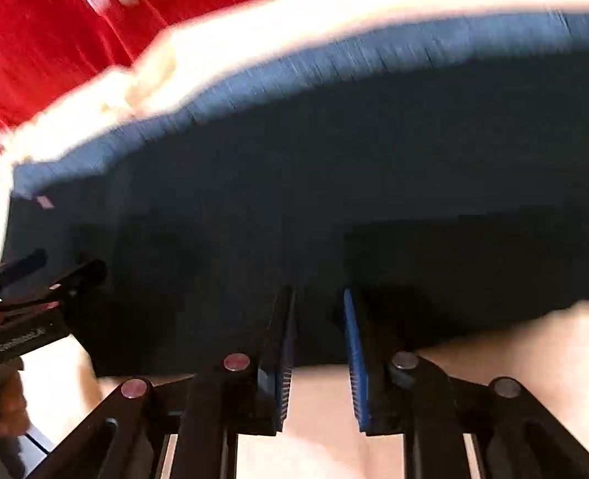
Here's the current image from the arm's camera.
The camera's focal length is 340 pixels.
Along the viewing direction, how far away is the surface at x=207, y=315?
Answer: 8.0 in
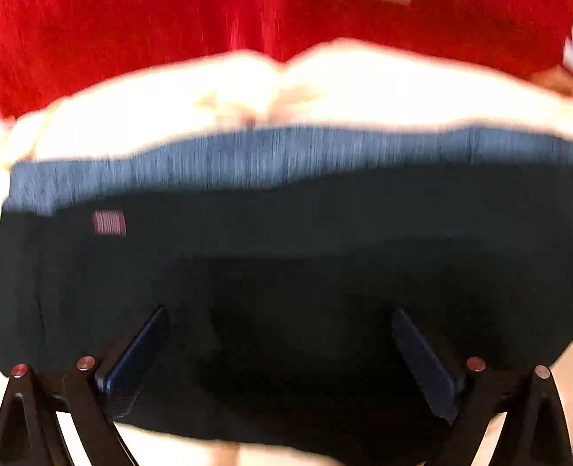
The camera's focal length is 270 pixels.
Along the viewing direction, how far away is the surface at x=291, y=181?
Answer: 6.0 in
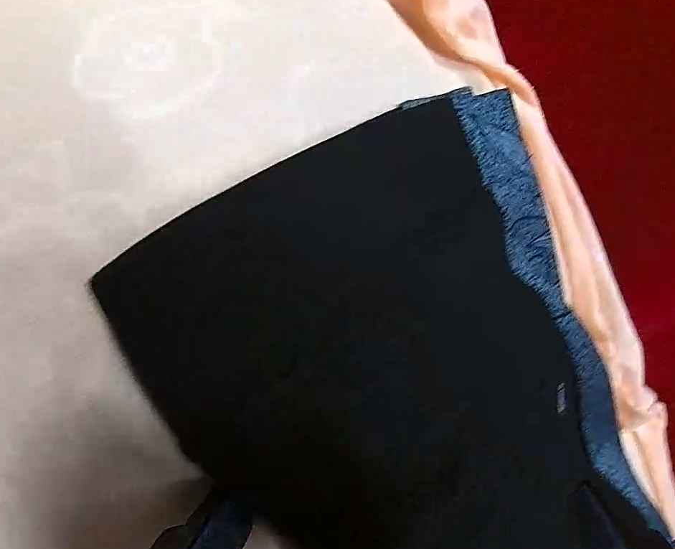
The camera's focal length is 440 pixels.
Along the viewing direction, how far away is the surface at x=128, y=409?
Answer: 5.3 in
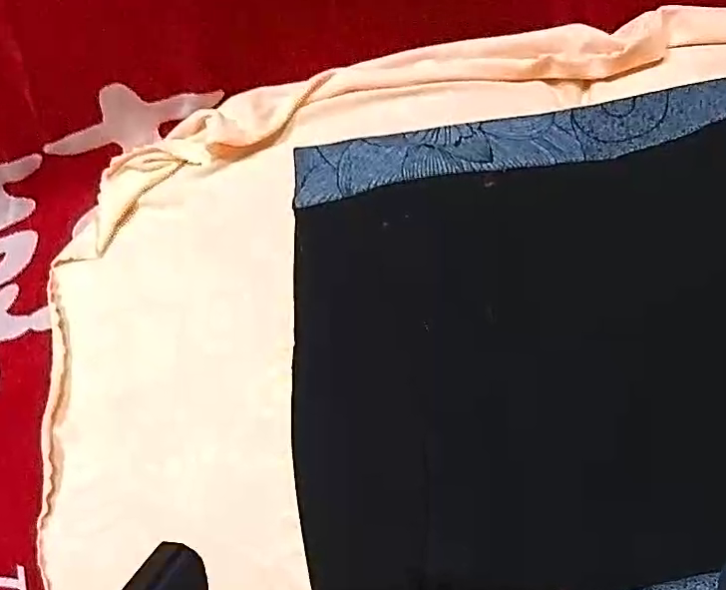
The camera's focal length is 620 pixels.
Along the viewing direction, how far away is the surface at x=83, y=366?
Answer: 17.5 in
